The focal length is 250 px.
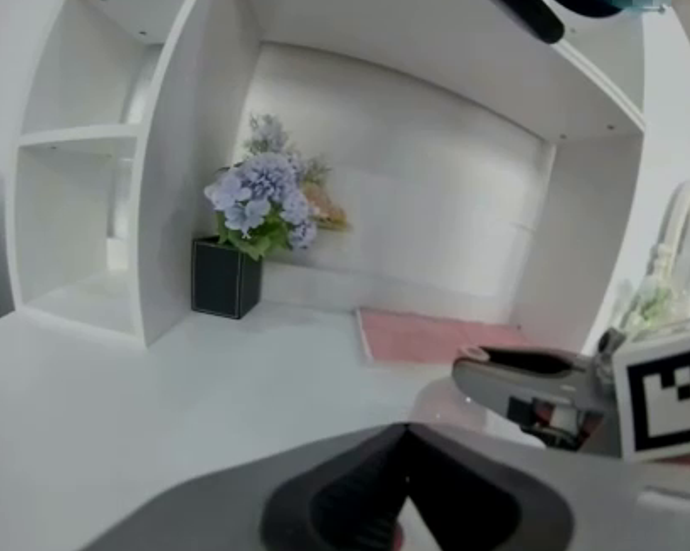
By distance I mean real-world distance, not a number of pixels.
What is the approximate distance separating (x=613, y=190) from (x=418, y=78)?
0.42 metres

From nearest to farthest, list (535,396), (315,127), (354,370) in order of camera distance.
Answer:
(535,396)
(354,370)
(315,127)

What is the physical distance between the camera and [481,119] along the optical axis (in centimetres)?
44.6

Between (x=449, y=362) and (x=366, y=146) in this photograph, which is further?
(x=366, y=146)

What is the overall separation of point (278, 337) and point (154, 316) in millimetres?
169

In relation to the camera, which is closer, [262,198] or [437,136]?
[262,198]

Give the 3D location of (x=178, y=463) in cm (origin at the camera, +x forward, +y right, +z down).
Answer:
(15.9, -13.8, 14.2)

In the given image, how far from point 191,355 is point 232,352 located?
5.0 cm

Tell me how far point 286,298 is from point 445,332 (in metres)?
0.31

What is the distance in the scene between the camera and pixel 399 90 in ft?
1.42

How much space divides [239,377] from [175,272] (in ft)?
0.59

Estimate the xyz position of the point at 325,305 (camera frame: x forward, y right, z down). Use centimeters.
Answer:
(50.4, -3.9, 5.8)

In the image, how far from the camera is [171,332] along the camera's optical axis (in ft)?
1.08

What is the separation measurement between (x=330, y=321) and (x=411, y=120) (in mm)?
410

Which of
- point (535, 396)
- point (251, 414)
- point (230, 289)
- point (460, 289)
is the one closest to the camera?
point (535, 396)

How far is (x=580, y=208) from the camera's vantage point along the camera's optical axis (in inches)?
14.77

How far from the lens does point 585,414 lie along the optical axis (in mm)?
101

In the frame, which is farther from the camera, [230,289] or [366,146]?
[366,146]

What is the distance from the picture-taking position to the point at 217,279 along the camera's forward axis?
1.253ft

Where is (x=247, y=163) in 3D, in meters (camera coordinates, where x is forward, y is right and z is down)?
(0.284, -0.113, -0.129)

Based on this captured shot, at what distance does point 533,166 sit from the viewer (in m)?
0.47

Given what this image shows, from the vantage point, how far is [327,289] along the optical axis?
0.50 meters

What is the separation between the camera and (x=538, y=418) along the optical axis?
125 millimetres
